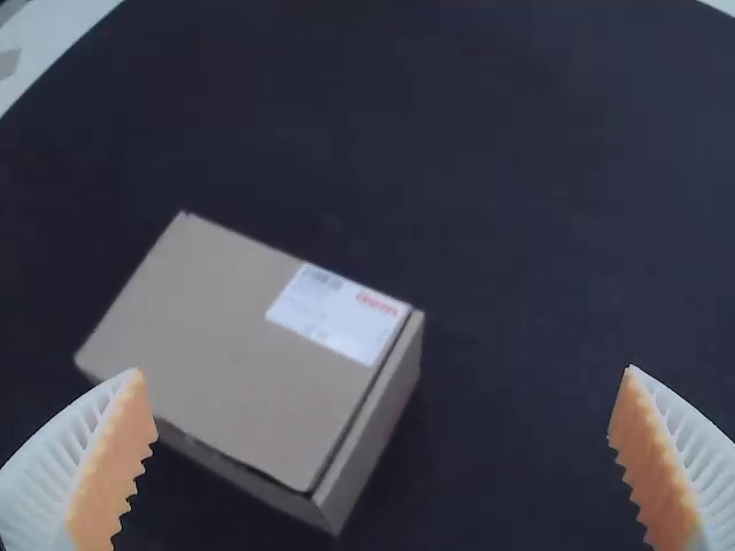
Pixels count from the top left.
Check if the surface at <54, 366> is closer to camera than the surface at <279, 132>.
Yes
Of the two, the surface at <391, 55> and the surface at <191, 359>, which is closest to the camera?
The surface at <191, 359>
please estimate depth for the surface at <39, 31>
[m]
Around 0.698m
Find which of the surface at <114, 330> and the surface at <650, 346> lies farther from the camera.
The surface at <650, 346>
